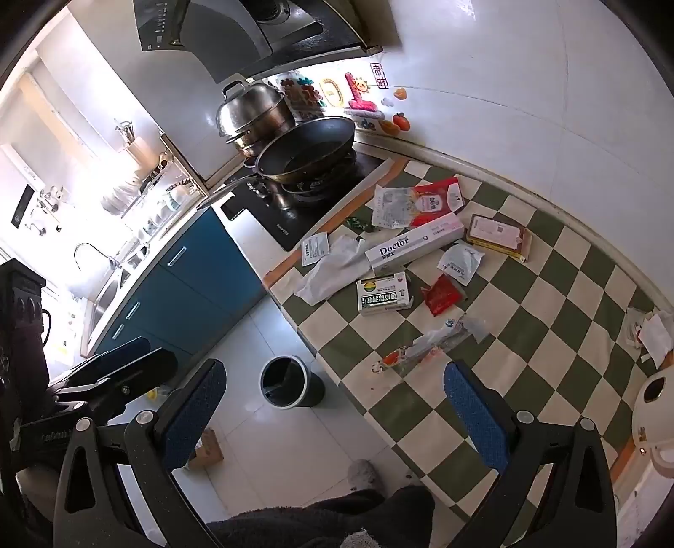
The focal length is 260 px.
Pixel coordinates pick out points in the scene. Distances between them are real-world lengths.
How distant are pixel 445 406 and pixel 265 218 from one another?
708 millimetres

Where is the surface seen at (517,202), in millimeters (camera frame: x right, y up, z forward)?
(415, 186, 472)

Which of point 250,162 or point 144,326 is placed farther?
point 144,326

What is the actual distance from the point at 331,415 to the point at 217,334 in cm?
94.6

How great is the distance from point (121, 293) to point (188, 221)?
1.924 feet

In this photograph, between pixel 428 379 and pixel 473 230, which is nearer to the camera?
pixel 428 379

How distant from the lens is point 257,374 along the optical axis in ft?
4.67

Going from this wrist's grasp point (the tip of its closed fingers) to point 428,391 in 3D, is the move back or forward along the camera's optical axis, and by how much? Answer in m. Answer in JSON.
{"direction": "forward", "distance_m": 0.263}

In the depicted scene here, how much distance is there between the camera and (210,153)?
1.03 meters

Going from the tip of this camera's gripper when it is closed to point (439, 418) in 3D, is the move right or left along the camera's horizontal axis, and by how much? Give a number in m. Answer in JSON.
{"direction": "right", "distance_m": 0.167}

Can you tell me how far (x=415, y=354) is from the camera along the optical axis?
430 mm

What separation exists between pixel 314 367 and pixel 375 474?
0.64 m

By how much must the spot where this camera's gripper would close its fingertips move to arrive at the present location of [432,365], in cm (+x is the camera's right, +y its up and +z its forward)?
(16.5, -10.4, 28.2)

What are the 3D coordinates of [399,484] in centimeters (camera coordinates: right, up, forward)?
(27.8, -88.6, 87.4)

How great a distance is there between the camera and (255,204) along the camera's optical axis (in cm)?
85.7

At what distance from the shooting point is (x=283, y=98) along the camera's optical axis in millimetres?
804

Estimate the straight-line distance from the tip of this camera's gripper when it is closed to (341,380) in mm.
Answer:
357

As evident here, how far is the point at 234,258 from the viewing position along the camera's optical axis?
4.493 feet

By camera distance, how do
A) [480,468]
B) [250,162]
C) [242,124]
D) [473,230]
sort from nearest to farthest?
1. [480,468]
2. [473,230]
3. [242,124]
4. [250,162]

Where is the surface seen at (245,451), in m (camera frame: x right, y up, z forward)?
(-0.518, -0.954, 1.198)

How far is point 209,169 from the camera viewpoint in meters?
1.07

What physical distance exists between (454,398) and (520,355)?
37.1cm

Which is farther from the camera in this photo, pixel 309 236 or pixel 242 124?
pixel 242 124

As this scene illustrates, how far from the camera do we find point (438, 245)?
1.652ft

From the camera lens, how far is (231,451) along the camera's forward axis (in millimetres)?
1221

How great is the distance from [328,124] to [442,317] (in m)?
0.67

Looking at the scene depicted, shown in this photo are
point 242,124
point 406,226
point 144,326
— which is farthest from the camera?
point 144,326
